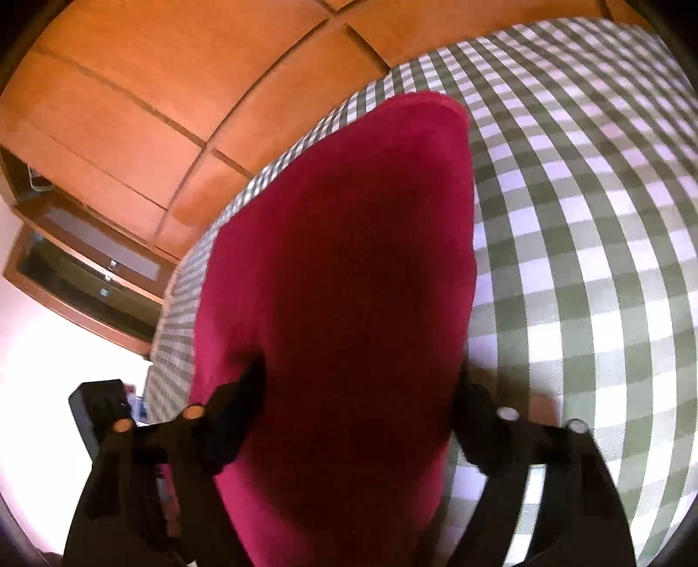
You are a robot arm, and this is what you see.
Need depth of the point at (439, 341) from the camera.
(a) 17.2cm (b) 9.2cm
b
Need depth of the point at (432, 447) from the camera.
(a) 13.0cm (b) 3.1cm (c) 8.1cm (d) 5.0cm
c
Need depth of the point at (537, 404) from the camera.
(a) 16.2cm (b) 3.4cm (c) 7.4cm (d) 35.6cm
c
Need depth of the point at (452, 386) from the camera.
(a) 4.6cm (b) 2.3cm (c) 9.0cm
c
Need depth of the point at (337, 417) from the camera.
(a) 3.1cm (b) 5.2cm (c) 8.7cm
c
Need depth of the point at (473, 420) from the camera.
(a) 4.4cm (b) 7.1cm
b
